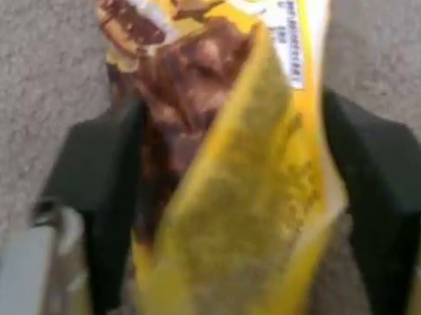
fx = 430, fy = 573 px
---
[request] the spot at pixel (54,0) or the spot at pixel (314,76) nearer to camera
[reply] The spot at pixel (314,76).
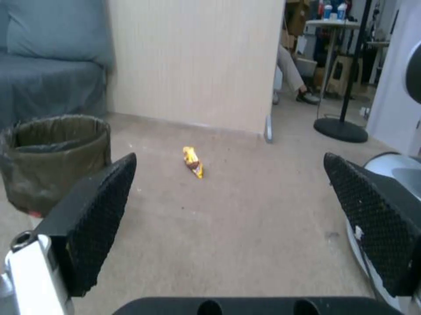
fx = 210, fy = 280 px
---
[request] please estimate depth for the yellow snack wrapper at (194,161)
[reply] 43.1 inches.
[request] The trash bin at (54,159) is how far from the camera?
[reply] 19.1 inches.
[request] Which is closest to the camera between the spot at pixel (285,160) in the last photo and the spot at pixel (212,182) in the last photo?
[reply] The spot at pixel (212,182) in the last photo.
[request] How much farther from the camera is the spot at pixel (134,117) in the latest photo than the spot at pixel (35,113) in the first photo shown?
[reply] 60.9 inches.
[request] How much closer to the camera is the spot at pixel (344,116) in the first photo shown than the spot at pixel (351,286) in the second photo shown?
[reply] 19.7 inches.
